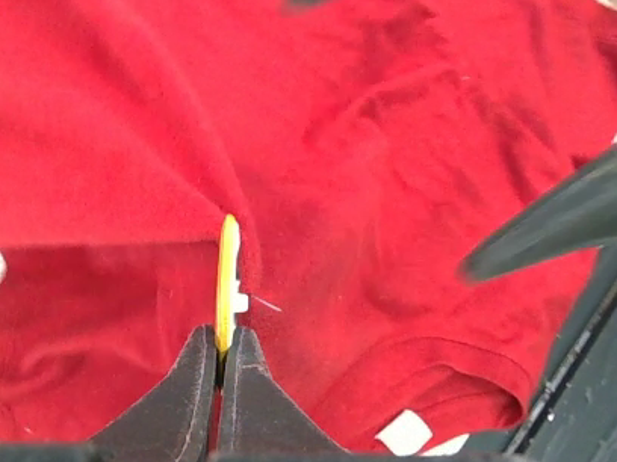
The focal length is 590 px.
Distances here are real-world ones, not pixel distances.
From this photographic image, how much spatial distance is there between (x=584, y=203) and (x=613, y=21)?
1.387ft

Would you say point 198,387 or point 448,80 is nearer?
point 198,387

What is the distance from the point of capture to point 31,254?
28.3 centimetres

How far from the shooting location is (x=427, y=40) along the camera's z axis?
0.420 m

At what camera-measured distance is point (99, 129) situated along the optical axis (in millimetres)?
294

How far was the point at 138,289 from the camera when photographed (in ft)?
0.961

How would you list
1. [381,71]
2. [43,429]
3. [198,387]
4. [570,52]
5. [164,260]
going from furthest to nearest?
[570,52], [381,71], [164,260], [43,429], [198,387]

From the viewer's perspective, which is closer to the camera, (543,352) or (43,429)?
(43,429)

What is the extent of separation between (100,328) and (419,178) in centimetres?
22.1

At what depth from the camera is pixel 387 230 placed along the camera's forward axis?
0.375 meters

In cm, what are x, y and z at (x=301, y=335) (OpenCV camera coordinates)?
(-0.4, 6.0, 33.8)

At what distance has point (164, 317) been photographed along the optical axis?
0.953 feet

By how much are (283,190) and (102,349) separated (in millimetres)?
142

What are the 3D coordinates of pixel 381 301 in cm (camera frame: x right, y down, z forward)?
(4.3, 4.3, 36.1)

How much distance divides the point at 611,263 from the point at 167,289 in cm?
31.9

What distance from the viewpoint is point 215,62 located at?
14.27 inches

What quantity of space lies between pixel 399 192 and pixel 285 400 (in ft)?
0.990

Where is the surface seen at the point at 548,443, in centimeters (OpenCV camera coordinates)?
(15.2, 13.6, 38.4)

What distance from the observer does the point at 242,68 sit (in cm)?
36.8

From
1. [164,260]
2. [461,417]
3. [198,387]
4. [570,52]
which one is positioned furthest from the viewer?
[570,52]

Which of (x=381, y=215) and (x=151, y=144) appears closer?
(x=151, y=144)

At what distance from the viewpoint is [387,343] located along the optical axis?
354 millimetres

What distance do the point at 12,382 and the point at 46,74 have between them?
0.158 metres
